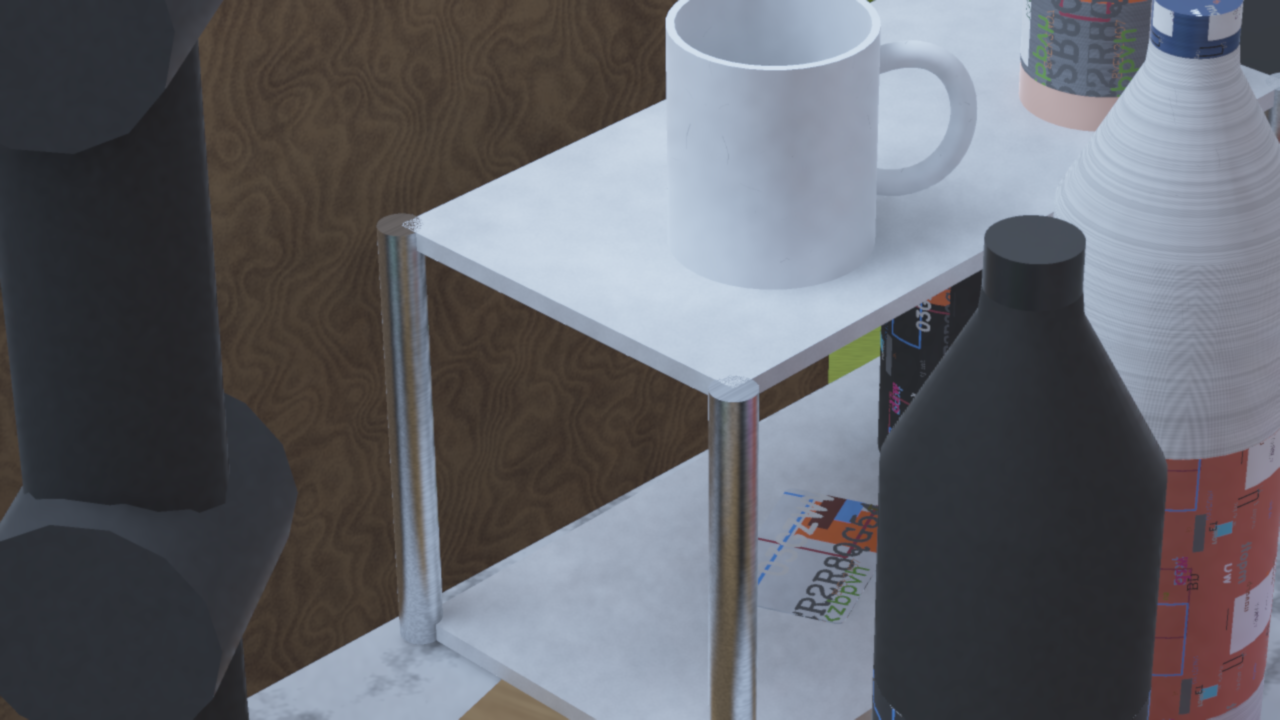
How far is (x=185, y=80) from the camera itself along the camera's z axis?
100.7 centimetres

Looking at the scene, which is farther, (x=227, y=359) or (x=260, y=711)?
(x=227, y=359)

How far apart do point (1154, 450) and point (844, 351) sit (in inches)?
54.58

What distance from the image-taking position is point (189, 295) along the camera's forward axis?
3.404ft

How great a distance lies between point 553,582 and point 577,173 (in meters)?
0.179

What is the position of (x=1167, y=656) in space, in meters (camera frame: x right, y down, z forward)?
(0.190, 0.107, 1.255)

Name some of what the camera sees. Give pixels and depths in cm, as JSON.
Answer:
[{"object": "card", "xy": [816, 555], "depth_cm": 142.4}]

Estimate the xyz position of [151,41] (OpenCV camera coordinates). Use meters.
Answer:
(-0.134, -0.087, 0.957)

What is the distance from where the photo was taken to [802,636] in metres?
1.377

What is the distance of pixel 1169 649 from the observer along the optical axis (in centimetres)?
125.3

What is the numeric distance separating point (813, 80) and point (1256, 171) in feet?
0.512

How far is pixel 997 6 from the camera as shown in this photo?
4.780ft

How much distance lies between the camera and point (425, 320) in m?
1.317

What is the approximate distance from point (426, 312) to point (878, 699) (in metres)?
0.294

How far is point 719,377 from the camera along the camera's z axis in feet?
3.948

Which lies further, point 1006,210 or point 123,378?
point 1006,210

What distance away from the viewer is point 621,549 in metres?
1.431

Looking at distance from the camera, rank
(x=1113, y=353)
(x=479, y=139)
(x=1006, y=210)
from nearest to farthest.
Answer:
(x=1113, y=353), (x=1006, y=210), (x=479, y=139)
